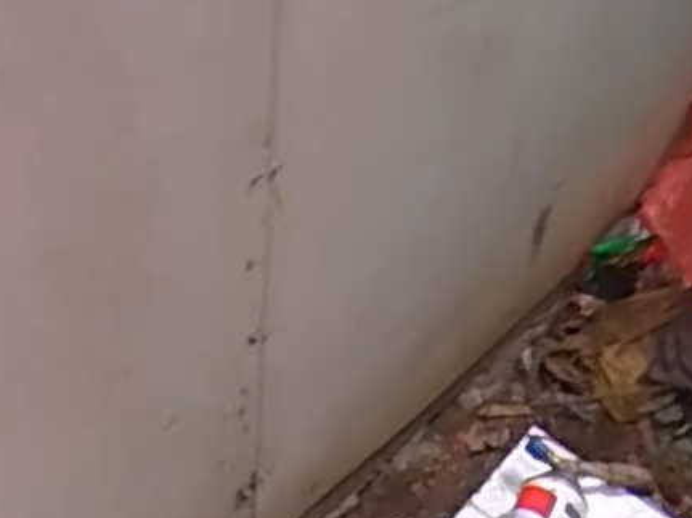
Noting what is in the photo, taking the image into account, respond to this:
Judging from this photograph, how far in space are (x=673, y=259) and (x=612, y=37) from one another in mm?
452

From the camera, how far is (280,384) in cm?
114.0

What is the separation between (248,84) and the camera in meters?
0.812

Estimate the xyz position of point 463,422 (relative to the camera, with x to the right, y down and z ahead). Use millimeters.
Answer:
(182, 263, 1653)

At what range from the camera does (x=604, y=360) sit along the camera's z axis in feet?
5.688

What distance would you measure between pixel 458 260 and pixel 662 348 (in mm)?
473

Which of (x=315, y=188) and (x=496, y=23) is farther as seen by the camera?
(x=496, y=23)

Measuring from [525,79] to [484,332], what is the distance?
1.509 ft

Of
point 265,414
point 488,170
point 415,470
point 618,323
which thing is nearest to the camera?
point 265,414

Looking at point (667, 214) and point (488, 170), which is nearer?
point (488, 170)

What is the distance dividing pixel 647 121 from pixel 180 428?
978 mm

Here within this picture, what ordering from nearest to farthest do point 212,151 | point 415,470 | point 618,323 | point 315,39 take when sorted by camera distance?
point 212,151 < point 315,39 < point 415,470 < point 618,323

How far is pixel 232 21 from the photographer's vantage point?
737mm

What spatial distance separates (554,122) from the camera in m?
1.400

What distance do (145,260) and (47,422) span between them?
0.517ft

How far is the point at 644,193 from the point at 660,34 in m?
0.294

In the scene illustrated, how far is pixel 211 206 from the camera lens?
870 millimetres

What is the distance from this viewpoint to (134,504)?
0.991 m

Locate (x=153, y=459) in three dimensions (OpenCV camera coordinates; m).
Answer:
(-0.194, 0.202, 0.985)

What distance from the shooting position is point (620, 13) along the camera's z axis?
139.2 cm

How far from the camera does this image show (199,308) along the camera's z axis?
0.942 metres

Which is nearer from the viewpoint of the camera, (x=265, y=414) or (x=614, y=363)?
(x=265, y=414)

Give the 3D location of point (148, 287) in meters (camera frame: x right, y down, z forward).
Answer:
(-0.161, 0.023, 0.801)
